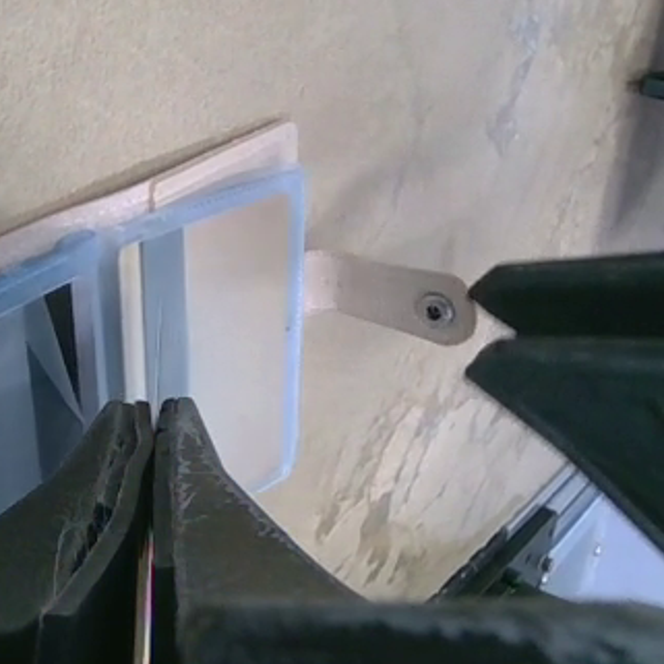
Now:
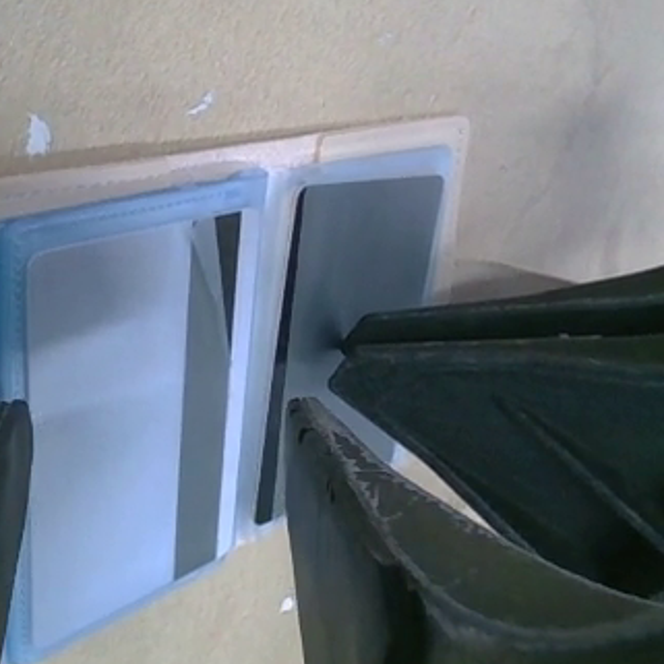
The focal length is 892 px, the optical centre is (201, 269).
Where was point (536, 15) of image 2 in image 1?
[360, 79]
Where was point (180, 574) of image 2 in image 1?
hidden
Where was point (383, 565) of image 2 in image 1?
on the gripper
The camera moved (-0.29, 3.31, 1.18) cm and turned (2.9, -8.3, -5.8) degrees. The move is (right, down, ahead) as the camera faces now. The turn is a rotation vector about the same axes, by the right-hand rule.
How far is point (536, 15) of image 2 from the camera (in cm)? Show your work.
Match in image 1: (360, 79)
Lens distortion: small
With the camera's turn undone = (360, 79) rotated by (-2.9, 8.3, 5.8) degrees = (512, 143)
Disparity in y = 143 − 15 = 128 px
Pixels from centre = 143 − 269 = -126 px
Depth = (focal length × move down − pixels from centre × move ahead) / disparity = (892 × 3.31 − (-126) × 1.18) / 128 = (2952.52 − (-148.68)) / 128 = 3101.2 / 128 = 24.2 cm
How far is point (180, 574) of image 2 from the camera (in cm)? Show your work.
Match in image 1: hidden, so can't triangulate
Depth ≈ 20.6 cm
